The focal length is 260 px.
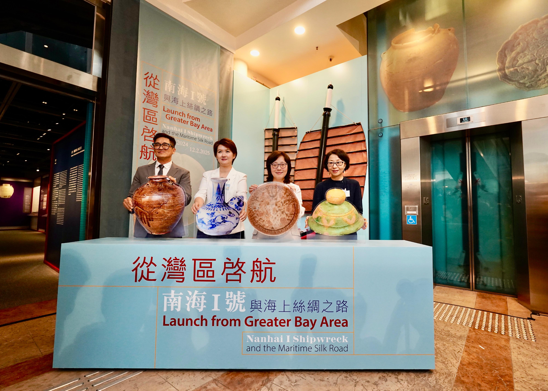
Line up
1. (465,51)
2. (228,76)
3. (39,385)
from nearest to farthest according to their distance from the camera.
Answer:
(39,385) → (465,51) → (228,76)

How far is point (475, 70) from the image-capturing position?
318cm

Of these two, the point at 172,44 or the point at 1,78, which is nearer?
the point at 1,78

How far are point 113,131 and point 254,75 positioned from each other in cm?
342

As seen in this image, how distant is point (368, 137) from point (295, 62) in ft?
7.78

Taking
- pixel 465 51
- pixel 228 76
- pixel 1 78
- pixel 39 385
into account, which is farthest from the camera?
pixel 228 76

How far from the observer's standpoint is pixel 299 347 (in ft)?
4.78

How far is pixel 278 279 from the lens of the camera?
1.47 meters

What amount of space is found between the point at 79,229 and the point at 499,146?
530 cm

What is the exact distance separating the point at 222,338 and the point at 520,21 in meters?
4.37

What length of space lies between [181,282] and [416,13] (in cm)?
454

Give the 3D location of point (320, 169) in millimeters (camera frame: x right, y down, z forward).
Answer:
(732, -407, 4129)

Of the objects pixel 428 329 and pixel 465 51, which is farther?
pixel 465 51

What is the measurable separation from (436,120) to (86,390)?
4.20m

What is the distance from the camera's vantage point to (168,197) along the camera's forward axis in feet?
4.86

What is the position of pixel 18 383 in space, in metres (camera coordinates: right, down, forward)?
(-1.36, 1.00, 1.38)

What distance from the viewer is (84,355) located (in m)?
1.44

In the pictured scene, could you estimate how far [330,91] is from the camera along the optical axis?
4152 mm

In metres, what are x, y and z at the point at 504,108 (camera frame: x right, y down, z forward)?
(2.61, -0.98, 2.95)

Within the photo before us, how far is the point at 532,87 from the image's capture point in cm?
283

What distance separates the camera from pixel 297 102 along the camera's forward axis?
15.6 ft

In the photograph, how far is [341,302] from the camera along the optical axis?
4.78 ft

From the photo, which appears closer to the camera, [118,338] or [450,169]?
[118,338]
